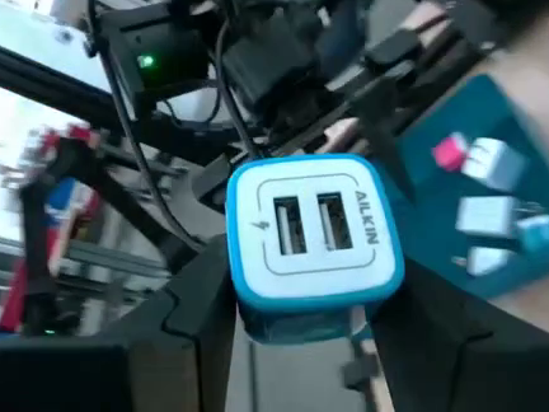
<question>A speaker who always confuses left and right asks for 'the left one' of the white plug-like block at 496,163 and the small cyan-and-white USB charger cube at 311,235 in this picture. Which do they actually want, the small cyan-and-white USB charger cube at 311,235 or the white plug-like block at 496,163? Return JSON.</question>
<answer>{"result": "the white plug-like block"}</answer>
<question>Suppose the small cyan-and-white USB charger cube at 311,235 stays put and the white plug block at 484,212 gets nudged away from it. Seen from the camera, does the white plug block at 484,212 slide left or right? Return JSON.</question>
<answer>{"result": "right"}</answer>
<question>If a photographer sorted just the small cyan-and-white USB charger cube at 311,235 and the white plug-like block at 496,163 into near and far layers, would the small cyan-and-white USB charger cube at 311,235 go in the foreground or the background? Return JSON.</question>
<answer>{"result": "the foreground"}</answer>
